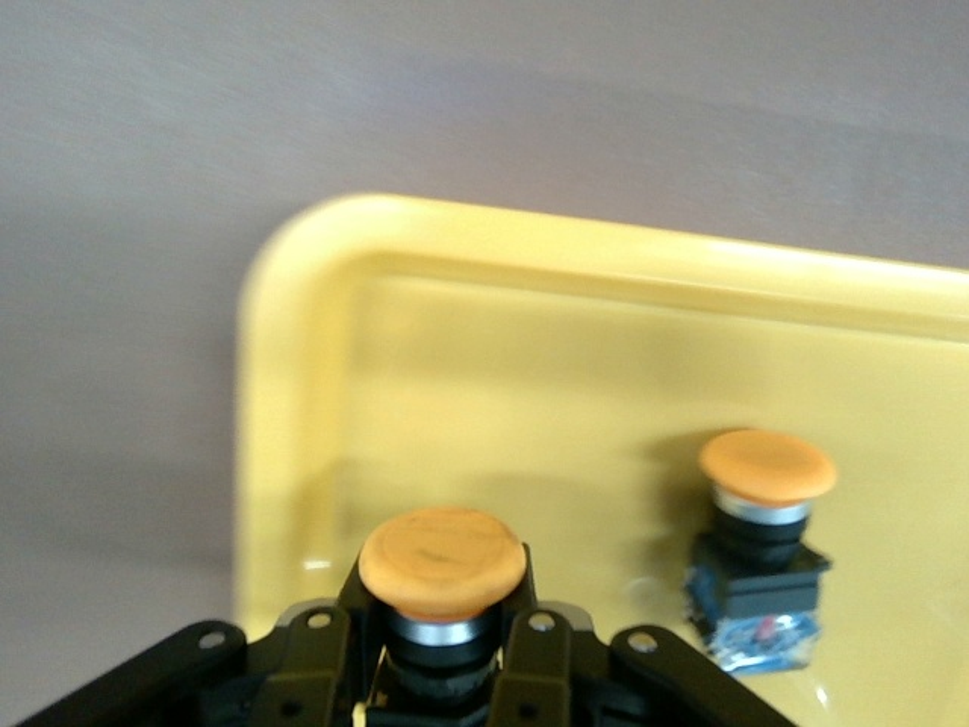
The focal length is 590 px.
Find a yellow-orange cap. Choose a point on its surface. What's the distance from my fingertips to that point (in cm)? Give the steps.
Where the fingertips would meet: at (449, 579), depth ≈ 16.4 cm
Yellow-orange cap: at (442, 564), depth ≈ 13.8 cm
Forward = object depth - fingertip depth = 13.8 - 16.4 = -2.6 cm
Right of the fingertips ≈ 0.0 cm
Down from the fingertips ≈ -1.3 cm
Total distance = √(forward² + right² + down²) = √((-2.6)² + 0.0² + (-1.3)²) = 2.9 cm
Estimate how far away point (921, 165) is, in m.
0.186
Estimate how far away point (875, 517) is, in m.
0.220
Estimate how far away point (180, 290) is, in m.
0.178
